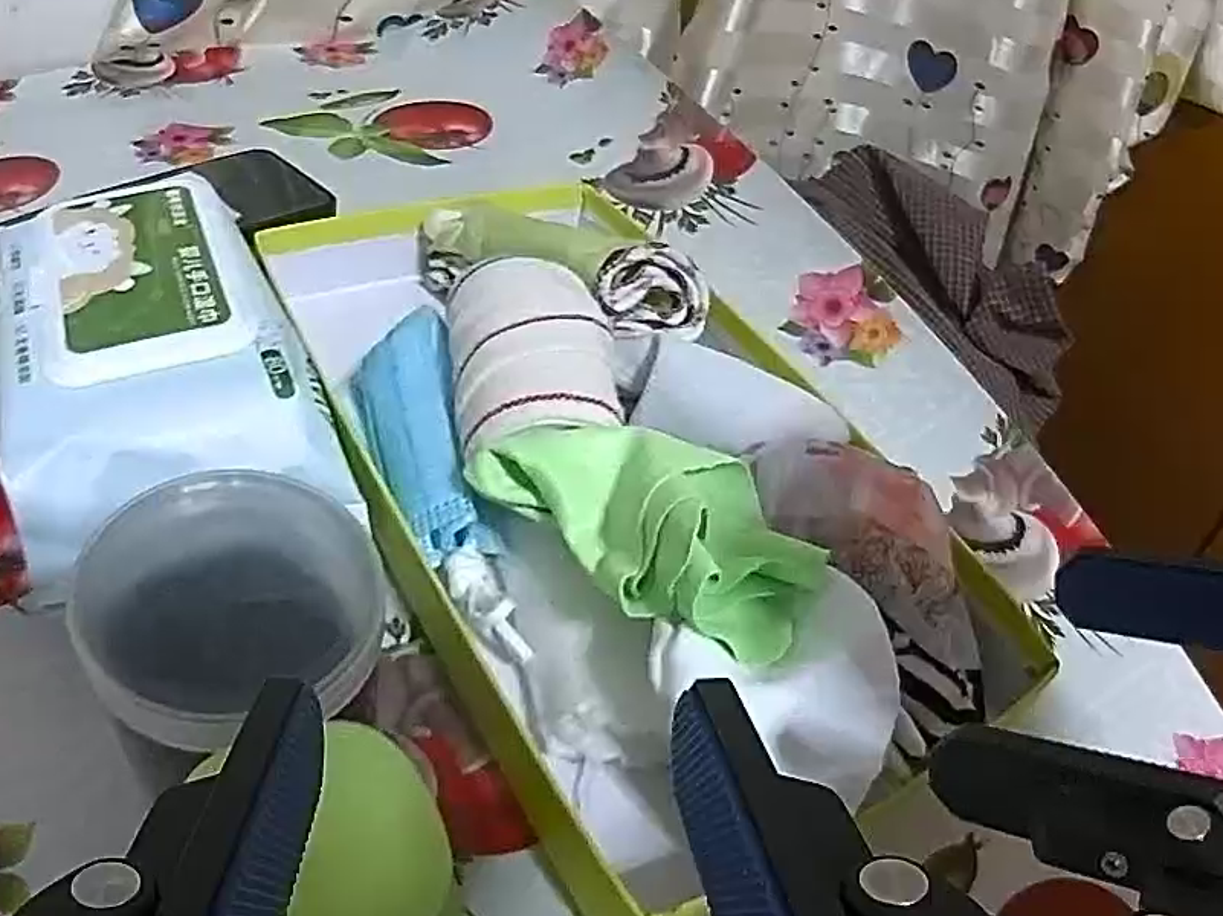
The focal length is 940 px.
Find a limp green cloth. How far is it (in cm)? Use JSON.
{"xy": [660, 518], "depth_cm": 20.6}
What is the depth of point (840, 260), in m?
0.39
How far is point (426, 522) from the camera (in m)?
0.26
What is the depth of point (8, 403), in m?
0.23
